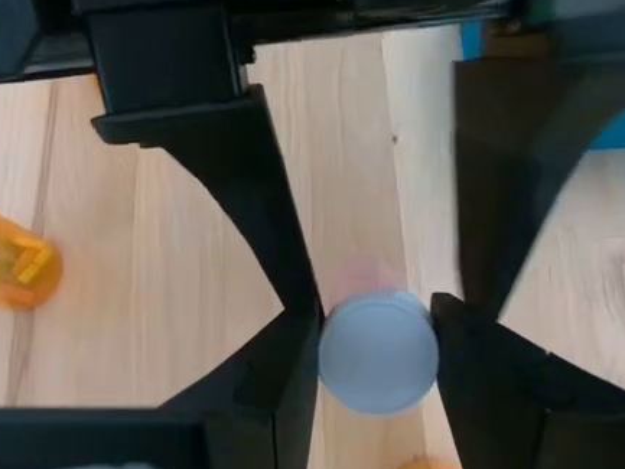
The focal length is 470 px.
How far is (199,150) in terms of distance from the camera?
0.279 ft

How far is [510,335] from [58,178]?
0.248 m

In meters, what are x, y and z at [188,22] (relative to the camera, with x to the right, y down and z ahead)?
(-0.021, -0.035, 0.078)

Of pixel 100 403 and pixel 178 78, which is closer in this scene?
pixel 178 78

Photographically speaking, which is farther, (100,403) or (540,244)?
(540,244)

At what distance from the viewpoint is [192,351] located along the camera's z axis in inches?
8.99

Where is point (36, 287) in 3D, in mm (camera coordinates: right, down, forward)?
(-129, 25, 221)

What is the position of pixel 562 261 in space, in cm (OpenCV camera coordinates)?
(13.1, 1.4, 24.0)

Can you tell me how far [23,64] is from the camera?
7.1 cm

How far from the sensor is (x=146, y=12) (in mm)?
77

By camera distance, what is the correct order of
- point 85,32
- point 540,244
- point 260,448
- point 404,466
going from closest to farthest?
point 260,448
point 85,32
point 404,466
point 540,244

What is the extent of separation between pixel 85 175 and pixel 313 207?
0.124 meters

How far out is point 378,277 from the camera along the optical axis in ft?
0.781

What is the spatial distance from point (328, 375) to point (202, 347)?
146 millimetres

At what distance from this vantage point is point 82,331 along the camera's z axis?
23.1 centimetres

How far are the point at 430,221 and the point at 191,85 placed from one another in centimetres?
18.6

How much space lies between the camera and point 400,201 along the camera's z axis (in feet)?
0.818

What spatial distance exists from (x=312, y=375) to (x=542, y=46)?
0.077 metres

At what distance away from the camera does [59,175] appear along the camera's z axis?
25.4cm

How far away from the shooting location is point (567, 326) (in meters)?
0.231

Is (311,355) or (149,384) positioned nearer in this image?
(311,355)

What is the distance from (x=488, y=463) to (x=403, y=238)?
0.572 ft

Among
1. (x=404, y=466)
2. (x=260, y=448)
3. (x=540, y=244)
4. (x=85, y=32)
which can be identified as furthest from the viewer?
(x=540, y=244)
